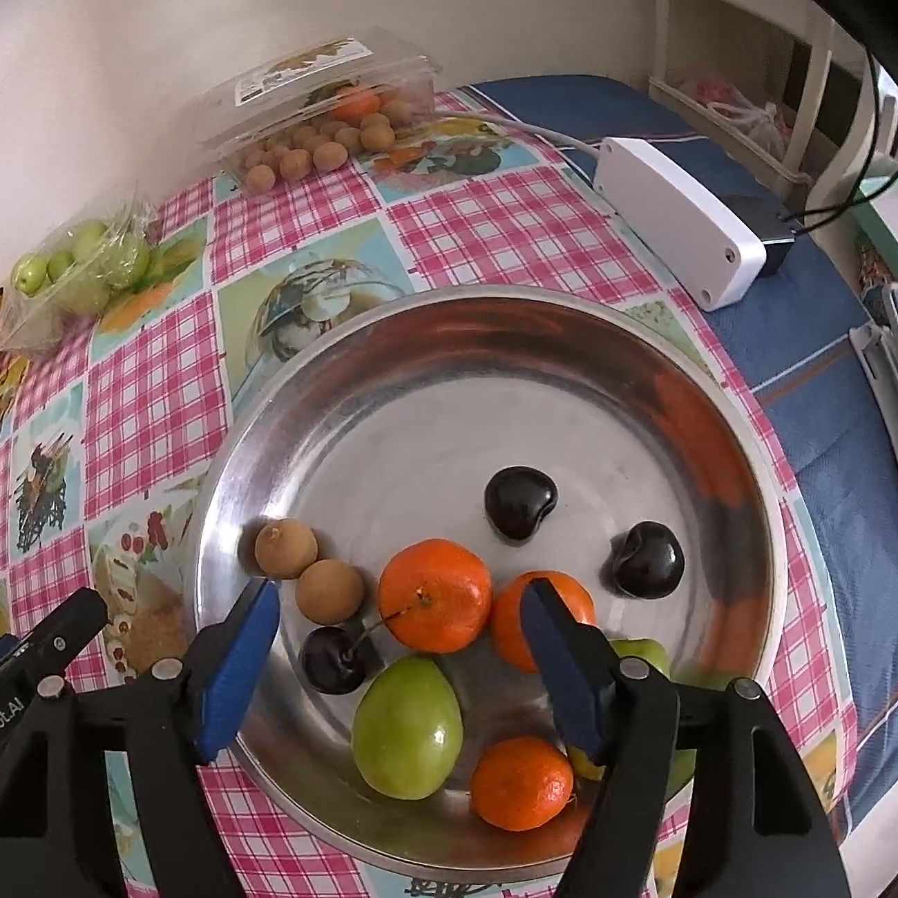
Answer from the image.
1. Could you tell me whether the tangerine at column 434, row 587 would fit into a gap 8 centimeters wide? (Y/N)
Y.
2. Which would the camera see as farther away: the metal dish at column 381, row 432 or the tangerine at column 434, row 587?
metal dish
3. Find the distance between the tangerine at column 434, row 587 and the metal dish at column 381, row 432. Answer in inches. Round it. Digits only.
3
